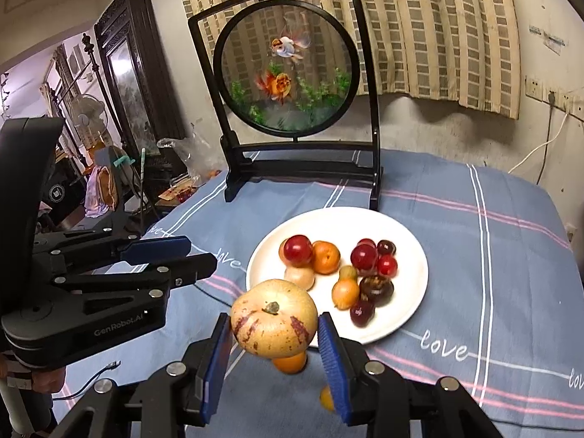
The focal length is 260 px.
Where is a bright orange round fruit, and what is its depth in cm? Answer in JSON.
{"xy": [290, 365], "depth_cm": 26.8}
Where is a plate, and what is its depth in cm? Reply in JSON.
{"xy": [341, 227], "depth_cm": 42.3}
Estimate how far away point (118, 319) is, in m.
0.091
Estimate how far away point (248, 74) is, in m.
0.428
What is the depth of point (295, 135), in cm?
49.5
